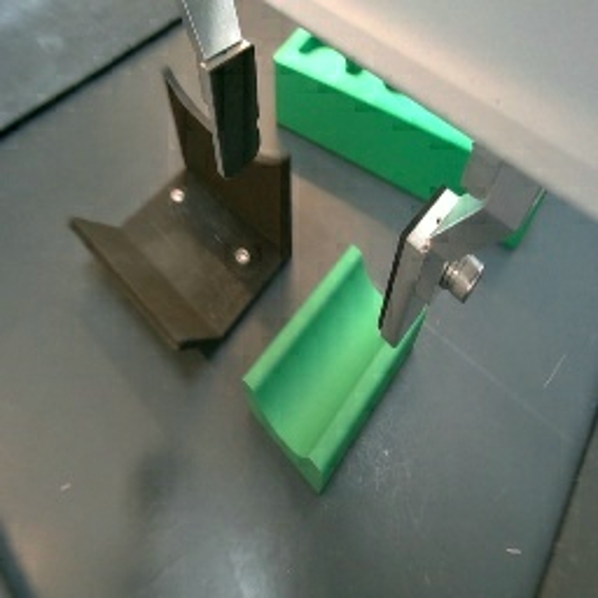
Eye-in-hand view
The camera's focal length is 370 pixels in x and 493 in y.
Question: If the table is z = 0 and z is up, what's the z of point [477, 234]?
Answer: Approx. 149 millimetres

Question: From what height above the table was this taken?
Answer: Approx. 221 millimetres

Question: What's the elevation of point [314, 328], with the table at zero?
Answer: Approx. 30 millimetres

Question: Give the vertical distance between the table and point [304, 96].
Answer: Approx. 32 millimetres

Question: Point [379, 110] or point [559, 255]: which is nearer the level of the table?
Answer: Point [559, 255]

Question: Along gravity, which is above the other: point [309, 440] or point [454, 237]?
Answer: Point [454, 237]

